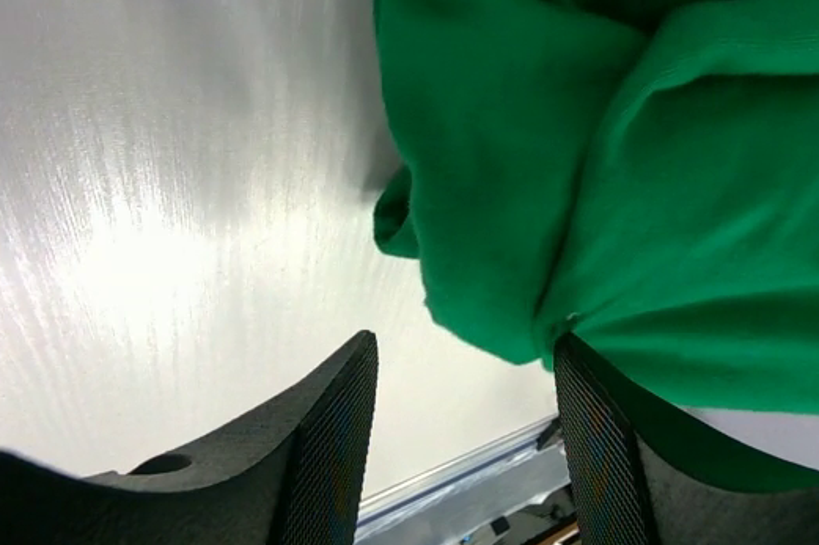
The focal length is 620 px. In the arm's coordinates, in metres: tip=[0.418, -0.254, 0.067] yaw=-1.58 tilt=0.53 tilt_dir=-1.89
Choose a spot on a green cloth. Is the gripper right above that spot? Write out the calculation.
Green cloth: at (684, 104)
Spot straight below the gripper: (447, 311)
Gap right in the image ≈ 0.065 m
Gap up in the image ≈ 0.036 m
Image right, in the arm's axes = (cos(yaw), sin(yaw)) = (cos(-1.58), sin(-1.58)) = (-0.009, -1.000)
Image up, in the arm's axes = (-sin(yaw), cos(yaw)) = (1.000, -0.009)
Move = gap right × image right + gap up × image up = 0.065 × (-0.009, -1.000) + 0.036 × (1.000, -0.009) = (0.035, -0.065) m
New position = tip + move = (0.418, -0.254) + (0.035, -0.065) = (0.453, -0.319) m
Length of the move = √(0.035² + (-0.065)²) = 0.074 m
Lined up (within 0.02 m)? 0.074 ≥ 0.02, so no
